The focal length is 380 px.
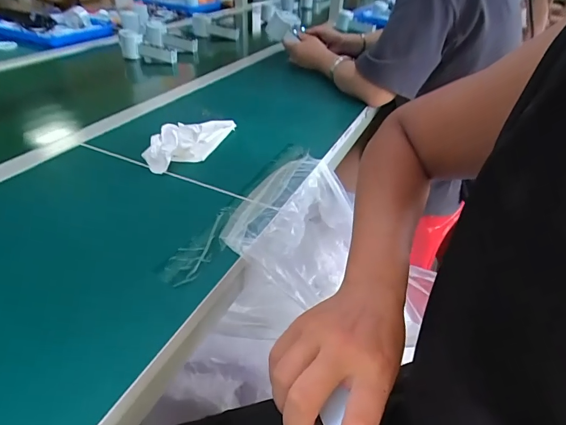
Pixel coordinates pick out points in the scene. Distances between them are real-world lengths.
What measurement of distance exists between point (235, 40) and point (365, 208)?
1.127m

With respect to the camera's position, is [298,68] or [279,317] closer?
[279,317]

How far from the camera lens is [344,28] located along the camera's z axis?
1.516 m

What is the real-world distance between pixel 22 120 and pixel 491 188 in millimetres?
1330

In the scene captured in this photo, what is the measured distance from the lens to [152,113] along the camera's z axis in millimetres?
740

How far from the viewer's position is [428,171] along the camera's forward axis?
417 mm

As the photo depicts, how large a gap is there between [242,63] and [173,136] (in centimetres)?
55.7

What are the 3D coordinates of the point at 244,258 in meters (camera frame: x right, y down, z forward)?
(-0.043, 0.051, 0.429)

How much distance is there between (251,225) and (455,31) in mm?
617

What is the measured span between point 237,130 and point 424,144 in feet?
1.245

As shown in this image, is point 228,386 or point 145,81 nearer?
point 228,386

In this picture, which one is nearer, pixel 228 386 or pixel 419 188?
pixel 419 188

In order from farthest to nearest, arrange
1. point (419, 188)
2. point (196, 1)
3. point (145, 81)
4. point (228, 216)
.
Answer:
point (196, 1), point (145, 81), point (228, 216), point (419, 188)

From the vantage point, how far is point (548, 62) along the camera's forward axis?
260 millimetres

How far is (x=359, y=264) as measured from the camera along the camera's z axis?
356 millimetres

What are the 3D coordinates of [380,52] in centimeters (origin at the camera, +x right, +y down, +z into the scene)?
(19.2, -31.3, 74.4)

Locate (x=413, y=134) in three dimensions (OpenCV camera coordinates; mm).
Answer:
(139, -83, 404)

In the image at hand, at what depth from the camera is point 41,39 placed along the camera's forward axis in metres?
1.103

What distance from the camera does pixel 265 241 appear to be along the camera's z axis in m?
0.467

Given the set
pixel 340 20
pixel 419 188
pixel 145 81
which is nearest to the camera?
pixel 419 188

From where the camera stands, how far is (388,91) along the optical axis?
786 mm

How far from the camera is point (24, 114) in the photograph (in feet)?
3.812

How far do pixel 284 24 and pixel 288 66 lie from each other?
13.1 centimetres
